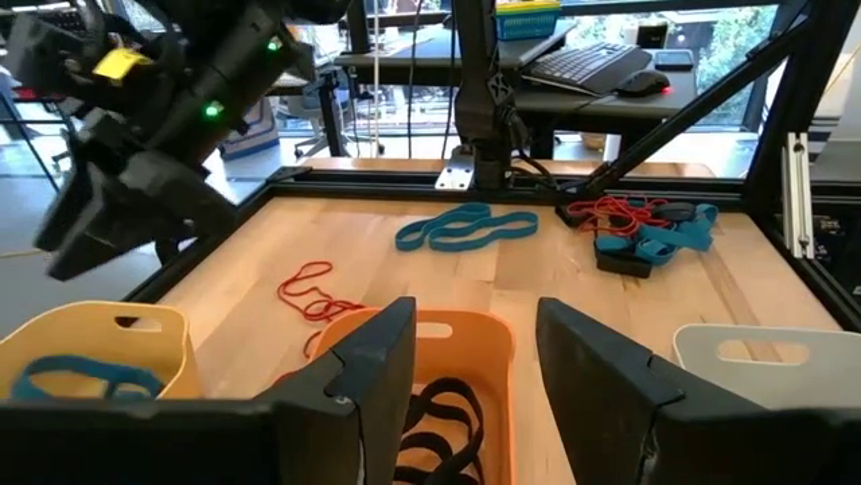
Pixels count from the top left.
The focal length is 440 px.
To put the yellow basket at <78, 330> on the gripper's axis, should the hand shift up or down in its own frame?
Down.
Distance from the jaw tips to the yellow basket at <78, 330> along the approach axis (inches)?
9.0 in.
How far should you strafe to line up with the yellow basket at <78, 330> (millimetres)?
Left by 320 mm.
